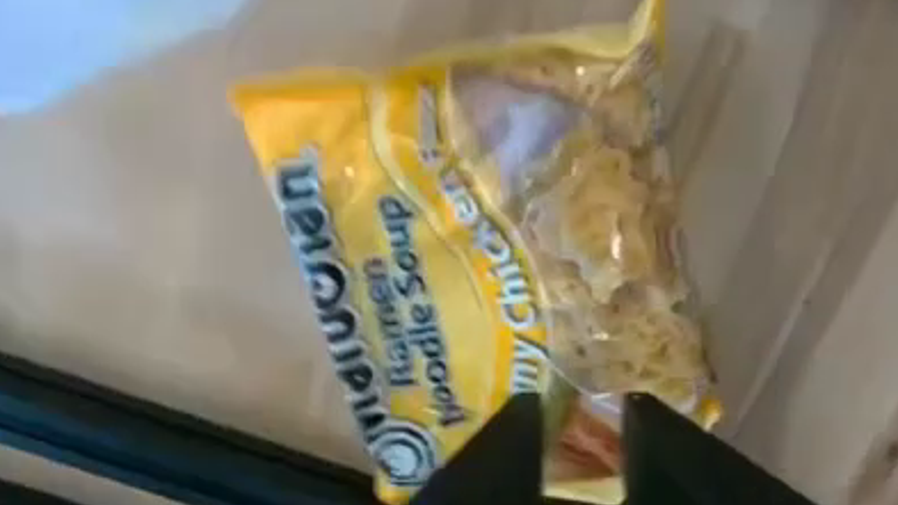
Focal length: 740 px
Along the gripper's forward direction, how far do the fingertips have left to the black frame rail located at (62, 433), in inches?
4.2
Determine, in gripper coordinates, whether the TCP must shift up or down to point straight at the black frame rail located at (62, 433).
down
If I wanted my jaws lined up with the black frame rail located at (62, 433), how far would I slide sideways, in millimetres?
156 to the left
